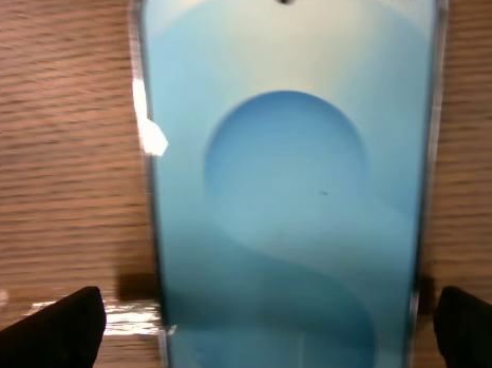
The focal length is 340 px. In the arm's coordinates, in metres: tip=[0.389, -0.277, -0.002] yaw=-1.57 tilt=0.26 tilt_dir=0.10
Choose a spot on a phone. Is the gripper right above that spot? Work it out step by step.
Phone: pixel (287, 93)
Spot straight below the gripper: (269, 305)
Gap right in the image ~ 0.004 m
Gap up in the image ~ 0.057 m
Image right, in the arm's axes = (cos(yaw), sin(yaw)) = (cos(-1.57), sin(-1.57)) = (0.001, -1.000)
Image up, in the arm's axes = (-sin(yaw), cos(yaw)) = (1.000, 0.001)
Move = gap right * image right + gap up * image up = 0.004 * (0.001, -1.000) + 0.057 * (1.000, 0.001) = (0.057, -0.004) m
New position = tip + move = (0.389, -0.277) + (0.057, -0.004) = (0.446, -0.281) m
Length of the move = sqrt(0.057**2 + (-0.004)**2) = 0.057 m
Lined up (within 0.02 m)? 0.057 >= 0.02, so no
